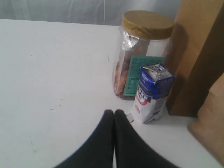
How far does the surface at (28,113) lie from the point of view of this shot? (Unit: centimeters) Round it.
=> 31 centimeters
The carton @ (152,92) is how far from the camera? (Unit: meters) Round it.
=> 0.27 meters
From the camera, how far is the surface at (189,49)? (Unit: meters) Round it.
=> 0.28 meters
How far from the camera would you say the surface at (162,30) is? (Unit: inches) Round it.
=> 11 inches
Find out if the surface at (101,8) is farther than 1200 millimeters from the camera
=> nope
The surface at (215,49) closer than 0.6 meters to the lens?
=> yep
